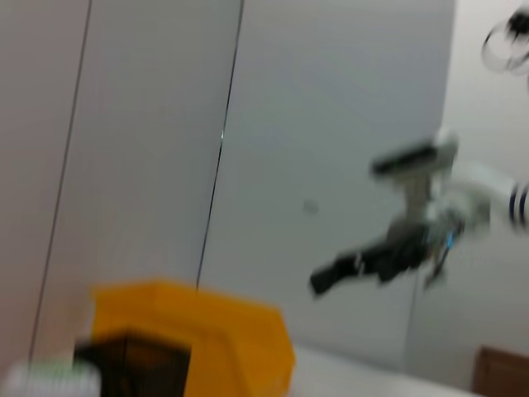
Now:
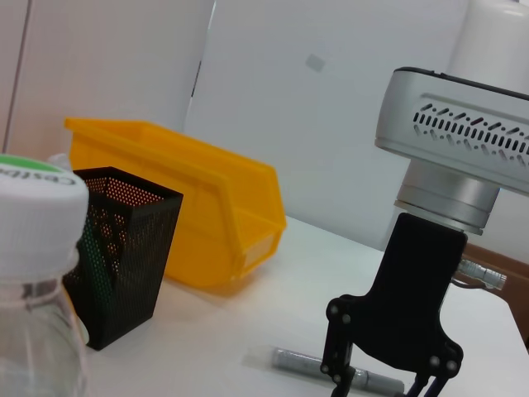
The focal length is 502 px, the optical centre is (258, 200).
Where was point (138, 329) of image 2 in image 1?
out of view
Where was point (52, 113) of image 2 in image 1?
[78, 287]
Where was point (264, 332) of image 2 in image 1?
out of view
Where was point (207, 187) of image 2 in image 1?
[214, 338]
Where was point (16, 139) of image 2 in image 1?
[48, 315]
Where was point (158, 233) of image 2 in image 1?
[170, 390]
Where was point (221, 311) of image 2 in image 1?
out of view
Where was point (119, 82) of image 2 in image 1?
[135, 248]
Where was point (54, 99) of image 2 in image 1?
[79, 274]
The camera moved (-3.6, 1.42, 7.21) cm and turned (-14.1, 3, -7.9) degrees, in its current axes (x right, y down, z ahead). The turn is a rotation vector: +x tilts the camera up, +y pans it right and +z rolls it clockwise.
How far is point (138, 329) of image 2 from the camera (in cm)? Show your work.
Same point in image 1: out of view, so can't triangulate
Depth by eye ≈ 39.5 cm
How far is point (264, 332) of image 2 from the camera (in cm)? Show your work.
Same point in image 1: out of view, so can't triangulate
Depth by eye ≈ 44.5 cm
